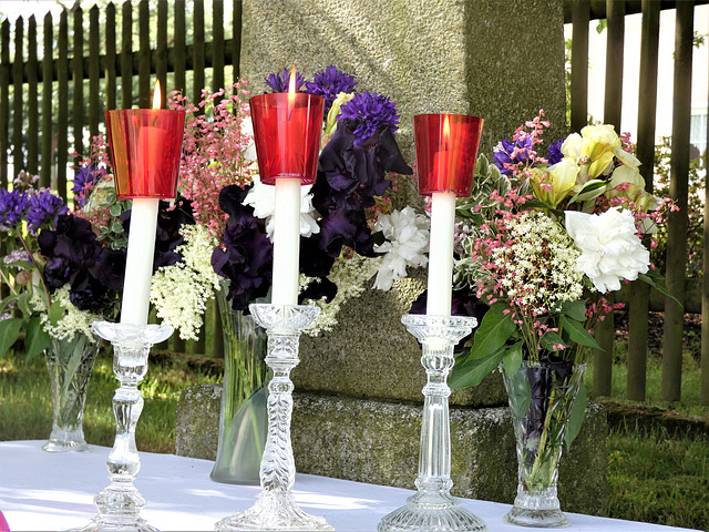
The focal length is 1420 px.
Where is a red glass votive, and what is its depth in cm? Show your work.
Position in the image: (287, 135)
Opposite edges: (286, 92), (288, 176)
Size in pixels = sqrt((288 - 286)^2 + (176 - 92)^2) = 84 px
Physical size: about 8.4 cm
Distance = focal length * physical size / size in pixels = 1420 * 8.4 / 84 = 142.0 cm
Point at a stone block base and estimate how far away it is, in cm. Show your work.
Position in the image: (396, 447)
Opposite edges: (180, 417), (605, 470)
Size in pixels = sqrt((605 - 180)^2 + (470 - 417)^2) = 428 px
Physical size: about 60.6 cm
Distance = focal length * physical size / size in pixels = 1420 * 60.6 / 428 = 201.1 cm
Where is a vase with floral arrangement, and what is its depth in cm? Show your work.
Position in the image: (547, 284)
Opposite edges: (517, 523), (571, 134)
Size in pixels = sqrt((571 - 517)^2 + (523 - 134)^2) = 393 px
Physical size: about 46.9 cm
Distance = focal length * physical size / size in pixels = 1420 * 46.9 / 393 = 169.5 cm
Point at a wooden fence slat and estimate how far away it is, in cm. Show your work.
Position in the image: (63, 105)
Opposite edges: (61, 196), (65, 10)
Size in pixels = sqrt((65 - 61)^2 + (196 - 10)^2) = 186 px
Physical size: about 59.4 cm
Distance = focal length * physical size / size in pixels = 1420 * 59.4 / 186 = 453.5 cm
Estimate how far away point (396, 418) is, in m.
1.971
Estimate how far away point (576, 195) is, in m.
1.719
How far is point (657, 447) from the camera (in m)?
3.222
